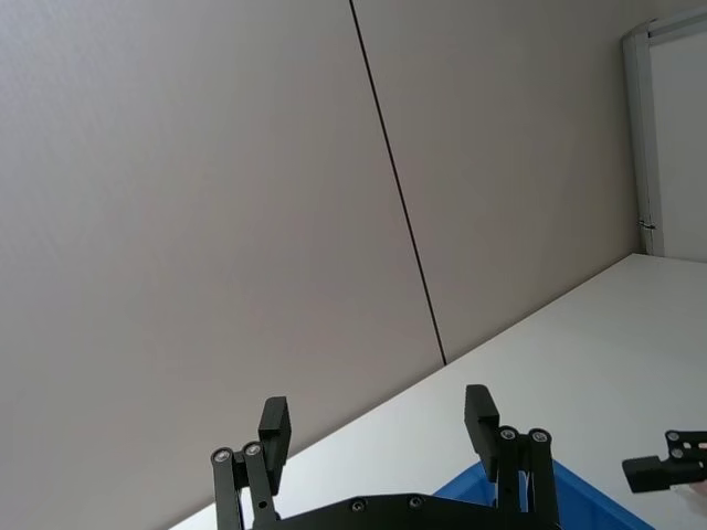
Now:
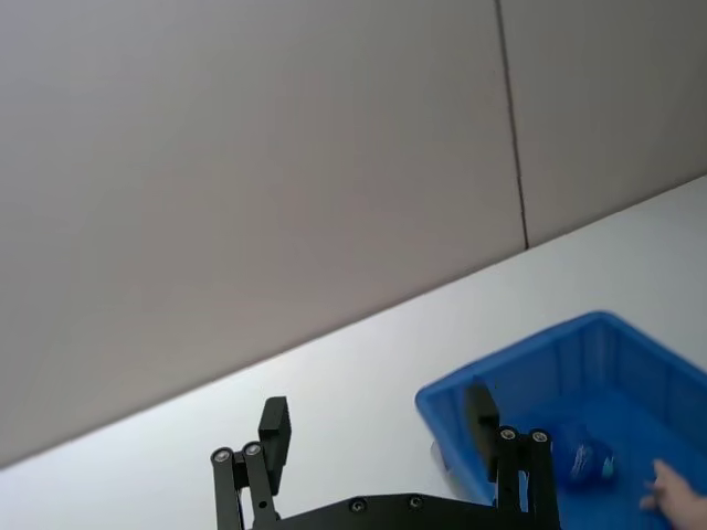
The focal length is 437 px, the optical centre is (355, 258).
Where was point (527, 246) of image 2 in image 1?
[445, 362]
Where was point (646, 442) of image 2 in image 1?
out of view
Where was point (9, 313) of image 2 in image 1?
out of view
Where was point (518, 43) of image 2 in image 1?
[411, 178]
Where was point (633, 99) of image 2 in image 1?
[518, 219]
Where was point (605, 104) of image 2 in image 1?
[495, 225]
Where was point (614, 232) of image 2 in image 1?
[522, 340]
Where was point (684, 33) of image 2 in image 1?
[547, 165]
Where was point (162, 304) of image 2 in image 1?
[41, 482]
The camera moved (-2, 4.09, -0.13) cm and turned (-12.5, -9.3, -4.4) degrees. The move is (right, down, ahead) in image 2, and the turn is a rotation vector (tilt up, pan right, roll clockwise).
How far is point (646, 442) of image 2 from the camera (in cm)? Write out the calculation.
In image 1: out of view, so can't triangulate
Depth ≈ 31.2 cm
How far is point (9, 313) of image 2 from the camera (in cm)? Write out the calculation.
In image 1: out of view, so can't triangulate
Depth ≈ 43.4 cm
